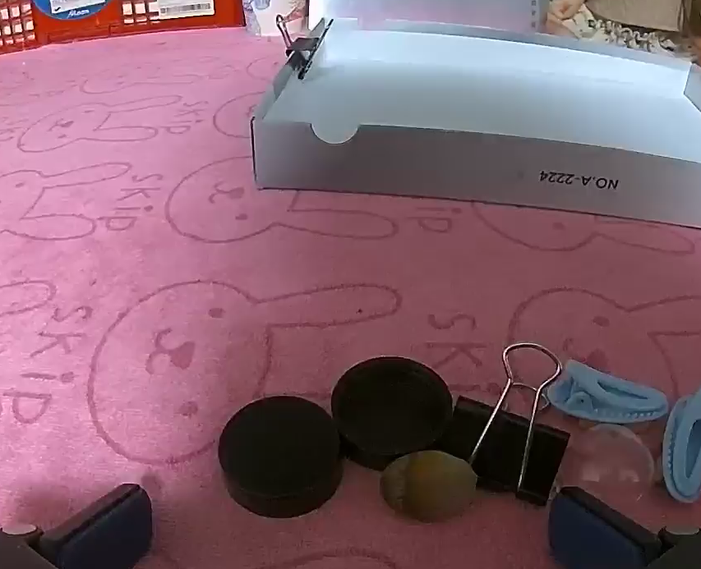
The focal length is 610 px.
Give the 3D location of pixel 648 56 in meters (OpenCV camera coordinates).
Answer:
(0.239, -0.190, 0.431)

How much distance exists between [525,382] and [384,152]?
12.5 centimetres

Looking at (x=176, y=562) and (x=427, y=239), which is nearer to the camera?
(x=176, y=562)

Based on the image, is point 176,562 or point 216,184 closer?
point 176,562

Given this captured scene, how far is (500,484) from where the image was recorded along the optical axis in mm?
156

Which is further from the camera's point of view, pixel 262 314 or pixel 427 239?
pixel 427 239

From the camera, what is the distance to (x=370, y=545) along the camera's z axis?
14.7 cm

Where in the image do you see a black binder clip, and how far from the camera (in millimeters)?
[509, 446], 158 millimeters

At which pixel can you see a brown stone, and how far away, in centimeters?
[427,485], 14.7 centimeters

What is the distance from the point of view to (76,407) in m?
0.181

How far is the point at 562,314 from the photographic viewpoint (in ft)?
0.716

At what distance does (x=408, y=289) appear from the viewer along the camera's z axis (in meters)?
0.228

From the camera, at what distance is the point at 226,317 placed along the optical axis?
0.702ft

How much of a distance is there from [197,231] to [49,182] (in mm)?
113

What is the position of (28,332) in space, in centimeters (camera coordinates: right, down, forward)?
(-12.1, 1.6, 20.8)

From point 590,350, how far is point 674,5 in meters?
0.470

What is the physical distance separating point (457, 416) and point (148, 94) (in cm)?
34.8

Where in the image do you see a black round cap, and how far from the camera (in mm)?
[279, 456], 156 mm

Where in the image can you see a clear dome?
[608, 460]

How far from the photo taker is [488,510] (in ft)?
0.507

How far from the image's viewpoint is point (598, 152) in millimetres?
253
